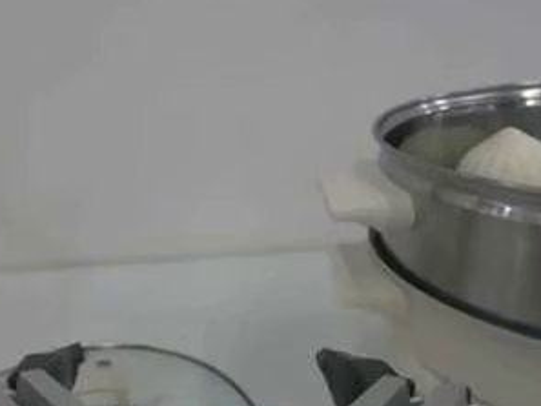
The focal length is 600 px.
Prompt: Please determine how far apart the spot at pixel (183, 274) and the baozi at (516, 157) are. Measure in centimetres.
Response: 38.8 centimetres

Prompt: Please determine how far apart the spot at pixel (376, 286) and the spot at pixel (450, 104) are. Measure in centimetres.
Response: 18.4 centimetres

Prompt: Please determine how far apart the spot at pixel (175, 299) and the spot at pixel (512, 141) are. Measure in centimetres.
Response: 36.5 centimetres

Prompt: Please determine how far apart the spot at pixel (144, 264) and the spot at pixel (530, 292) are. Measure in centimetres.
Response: 51.3 centimetres

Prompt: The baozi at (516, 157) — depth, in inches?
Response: 18.7 inches

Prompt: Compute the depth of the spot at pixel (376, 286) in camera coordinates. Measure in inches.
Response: 15.2 inches

